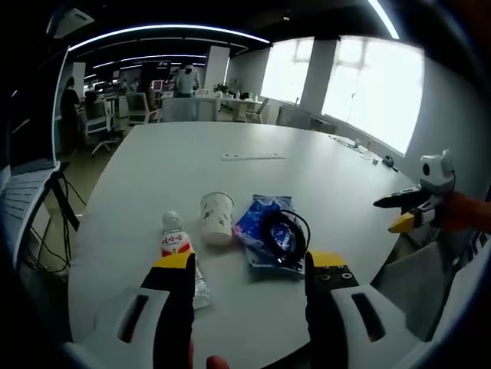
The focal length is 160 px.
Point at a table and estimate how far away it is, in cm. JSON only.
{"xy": [153, 177], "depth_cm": 41.1}
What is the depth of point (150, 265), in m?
0.208
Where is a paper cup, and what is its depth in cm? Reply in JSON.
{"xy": [217, 217], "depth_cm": 25.8}
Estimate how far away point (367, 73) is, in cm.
164.9
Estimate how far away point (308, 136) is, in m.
1.211
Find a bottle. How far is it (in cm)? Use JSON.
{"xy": [176, 241], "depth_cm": 20.4}
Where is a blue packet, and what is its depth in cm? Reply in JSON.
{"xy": [252, 219], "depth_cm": 32.7}
